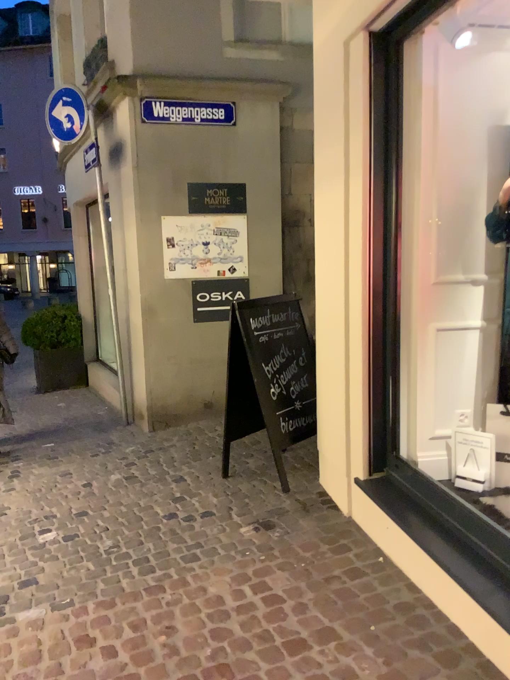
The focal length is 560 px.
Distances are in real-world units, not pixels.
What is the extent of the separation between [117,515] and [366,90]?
274cm

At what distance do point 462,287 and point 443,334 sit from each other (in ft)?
0.85

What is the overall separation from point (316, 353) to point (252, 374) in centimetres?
51

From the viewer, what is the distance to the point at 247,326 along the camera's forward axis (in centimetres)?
364

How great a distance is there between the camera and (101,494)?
3.73 m

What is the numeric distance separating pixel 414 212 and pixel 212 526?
2.00m

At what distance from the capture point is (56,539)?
123 inches

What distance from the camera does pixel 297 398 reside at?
3.81m

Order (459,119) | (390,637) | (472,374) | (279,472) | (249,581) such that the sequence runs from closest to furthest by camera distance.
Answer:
(390,637) → (249,581) → (459,119) → (472,374) → (279,472)

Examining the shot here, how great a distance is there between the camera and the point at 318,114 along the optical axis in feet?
9.56

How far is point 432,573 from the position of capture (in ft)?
7.41

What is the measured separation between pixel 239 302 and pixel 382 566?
1.86m

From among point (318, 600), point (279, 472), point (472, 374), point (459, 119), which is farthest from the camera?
point (279, 472)

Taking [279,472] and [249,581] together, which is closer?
[249,581]

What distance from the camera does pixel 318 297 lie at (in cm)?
312

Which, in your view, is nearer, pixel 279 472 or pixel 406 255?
pixel 406 255

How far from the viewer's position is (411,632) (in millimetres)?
2098

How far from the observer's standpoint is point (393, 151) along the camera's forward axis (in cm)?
275

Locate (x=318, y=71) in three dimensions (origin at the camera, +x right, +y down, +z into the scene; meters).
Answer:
(0.33, -1.34, 2.89)

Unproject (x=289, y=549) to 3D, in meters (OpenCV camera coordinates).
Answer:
(0.18, 1.09, 2.81)

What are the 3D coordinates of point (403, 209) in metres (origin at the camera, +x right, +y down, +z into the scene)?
(0.74, -0.61, 2.78)

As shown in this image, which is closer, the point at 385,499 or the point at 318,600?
the point at 318,600

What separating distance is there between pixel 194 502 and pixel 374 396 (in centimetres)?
135
